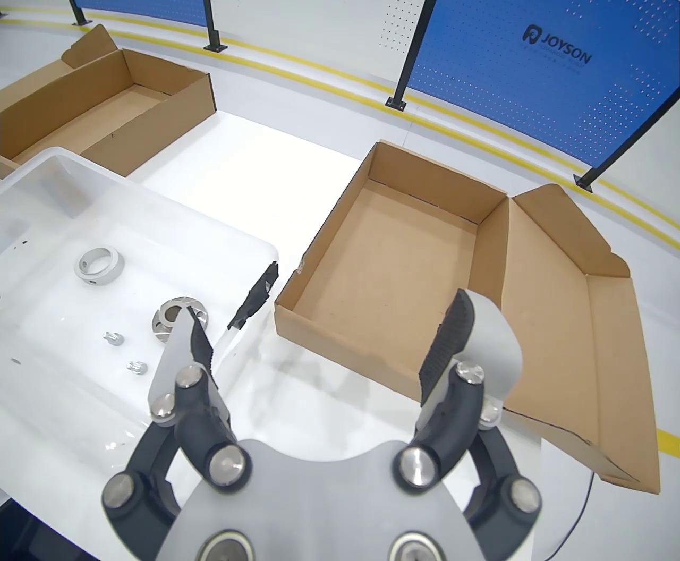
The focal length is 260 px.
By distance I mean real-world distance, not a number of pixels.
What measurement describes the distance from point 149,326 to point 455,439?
313mm

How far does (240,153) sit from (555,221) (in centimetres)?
51.3

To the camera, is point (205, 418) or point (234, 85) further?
point (234, 85)

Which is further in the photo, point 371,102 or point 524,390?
point 371,102

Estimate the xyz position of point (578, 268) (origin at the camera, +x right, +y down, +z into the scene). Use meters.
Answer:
(0.409, -0.026, 0.399)

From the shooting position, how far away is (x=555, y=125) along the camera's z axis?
1.461m

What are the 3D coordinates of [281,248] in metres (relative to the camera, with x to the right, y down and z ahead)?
(-0.068, -0.044, 0.349)

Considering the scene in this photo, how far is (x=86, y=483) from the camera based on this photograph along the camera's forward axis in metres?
0.205

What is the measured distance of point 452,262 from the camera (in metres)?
0.374

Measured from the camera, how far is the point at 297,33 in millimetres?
1506

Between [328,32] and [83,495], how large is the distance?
2.135 m

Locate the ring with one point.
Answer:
(99,263)

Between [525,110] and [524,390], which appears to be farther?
[525,110]

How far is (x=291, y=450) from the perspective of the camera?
24.1cm

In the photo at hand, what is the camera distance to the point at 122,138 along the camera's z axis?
0.341 meters

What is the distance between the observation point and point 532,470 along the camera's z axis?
0.261m

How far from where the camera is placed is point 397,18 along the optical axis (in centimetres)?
129.9

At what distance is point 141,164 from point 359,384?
45.5 cm
